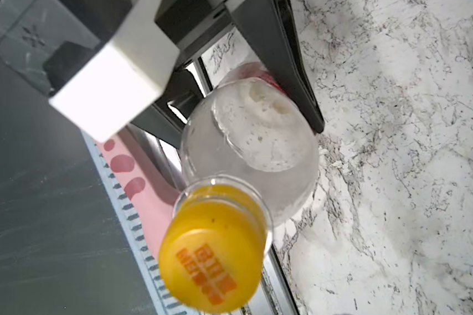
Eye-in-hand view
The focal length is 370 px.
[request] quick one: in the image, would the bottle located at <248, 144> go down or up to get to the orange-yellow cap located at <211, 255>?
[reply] down
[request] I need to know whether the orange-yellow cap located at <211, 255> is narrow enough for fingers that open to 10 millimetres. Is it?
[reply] nope
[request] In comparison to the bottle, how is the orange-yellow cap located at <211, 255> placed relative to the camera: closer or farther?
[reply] closer
